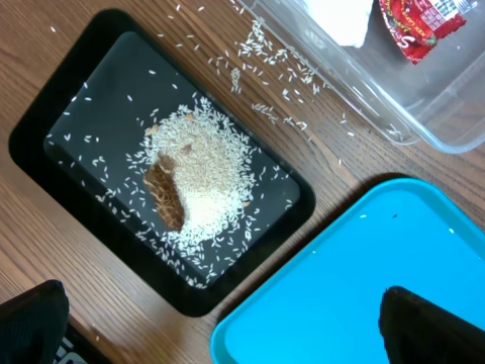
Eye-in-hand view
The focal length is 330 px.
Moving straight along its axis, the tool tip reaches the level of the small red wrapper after 24.0 centimetres.
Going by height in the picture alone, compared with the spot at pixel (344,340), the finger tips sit higher.
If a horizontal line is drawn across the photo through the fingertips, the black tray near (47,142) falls above it.
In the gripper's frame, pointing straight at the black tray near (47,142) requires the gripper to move down.
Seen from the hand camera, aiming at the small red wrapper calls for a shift up.
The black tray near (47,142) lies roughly 33.4 centimetres from the fingertips.
